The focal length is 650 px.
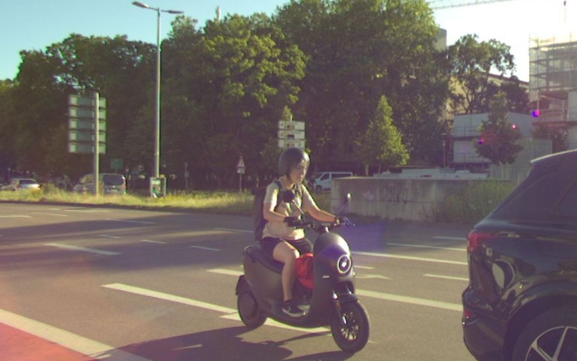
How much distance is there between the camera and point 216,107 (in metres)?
63.2

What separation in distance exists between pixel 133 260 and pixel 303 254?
681cm

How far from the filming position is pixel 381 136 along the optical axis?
4061 centimetres

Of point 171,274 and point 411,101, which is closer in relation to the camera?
point 171,274

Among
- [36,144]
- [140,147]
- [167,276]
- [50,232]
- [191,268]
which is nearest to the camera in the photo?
[167,276]

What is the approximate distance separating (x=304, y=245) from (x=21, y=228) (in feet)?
54.1

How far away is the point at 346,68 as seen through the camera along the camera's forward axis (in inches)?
2940

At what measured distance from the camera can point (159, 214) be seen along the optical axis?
25.4 meters

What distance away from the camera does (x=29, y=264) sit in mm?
11962

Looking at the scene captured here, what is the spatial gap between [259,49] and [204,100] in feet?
23.5

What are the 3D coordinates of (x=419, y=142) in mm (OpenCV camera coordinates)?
(15603, -4402, 76710)

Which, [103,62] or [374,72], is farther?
[103,62]

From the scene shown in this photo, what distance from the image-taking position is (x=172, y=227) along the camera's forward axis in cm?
1896

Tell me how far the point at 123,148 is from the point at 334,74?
920 inches

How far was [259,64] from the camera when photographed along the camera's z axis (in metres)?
67.2

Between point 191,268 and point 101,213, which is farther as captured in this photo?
point 101,213

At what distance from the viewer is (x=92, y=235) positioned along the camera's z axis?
1715cm

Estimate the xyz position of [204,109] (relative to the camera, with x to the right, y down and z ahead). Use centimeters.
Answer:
(-775, -662, 6501)

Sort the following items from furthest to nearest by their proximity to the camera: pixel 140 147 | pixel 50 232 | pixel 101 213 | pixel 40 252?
pixel 140 147, pixel 101 213, pixel 50 232, pixel 40 252

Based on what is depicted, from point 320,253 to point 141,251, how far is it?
8.06m

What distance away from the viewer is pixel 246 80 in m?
66.2

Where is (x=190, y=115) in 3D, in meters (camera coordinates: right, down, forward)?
(-8.57, -5.77, 61.93)

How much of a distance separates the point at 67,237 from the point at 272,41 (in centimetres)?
5554
